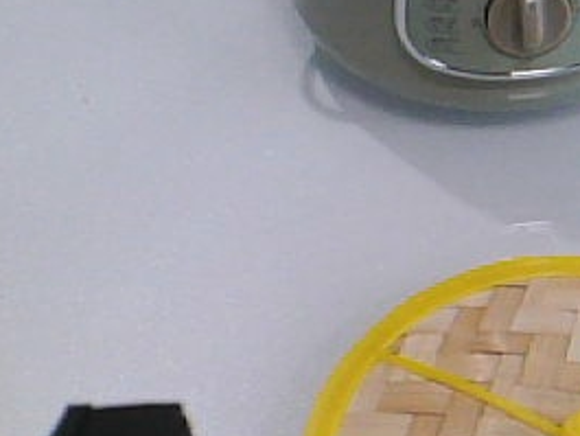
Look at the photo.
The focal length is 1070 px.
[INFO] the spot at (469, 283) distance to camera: 47.7 centimeters
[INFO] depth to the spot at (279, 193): 56.1 centimeters
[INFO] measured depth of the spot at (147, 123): 61.2 centimeters
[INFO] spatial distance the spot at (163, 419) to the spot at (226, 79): 53.2 centimeters
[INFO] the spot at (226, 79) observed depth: 62.9 centimeters
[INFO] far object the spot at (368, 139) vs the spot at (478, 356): The spot at (368, 139)
